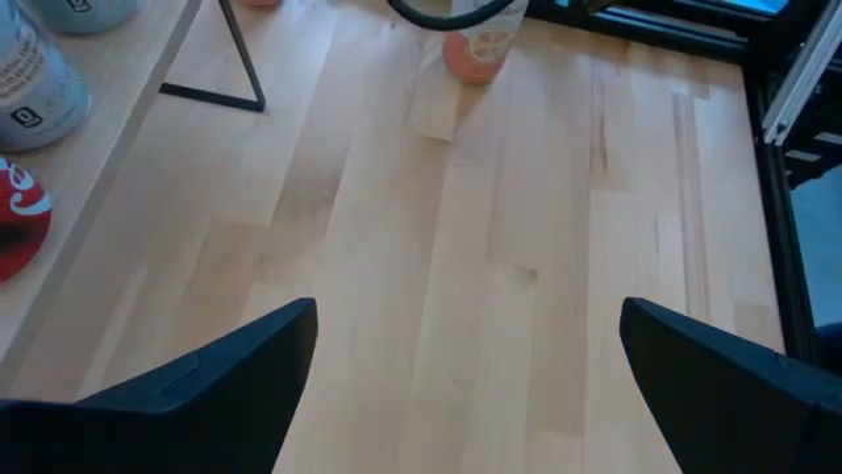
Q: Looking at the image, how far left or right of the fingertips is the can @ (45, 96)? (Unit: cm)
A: 18 centimetres left
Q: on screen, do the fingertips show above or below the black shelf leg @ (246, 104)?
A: below
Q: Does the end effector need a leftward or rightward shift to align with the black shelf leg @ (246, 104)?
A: left
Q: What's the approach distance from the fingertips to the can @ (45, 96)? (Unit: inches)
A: ~4 inches
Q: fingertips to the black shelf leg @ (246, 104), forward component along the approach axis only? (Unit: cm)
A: ~32 centimetres
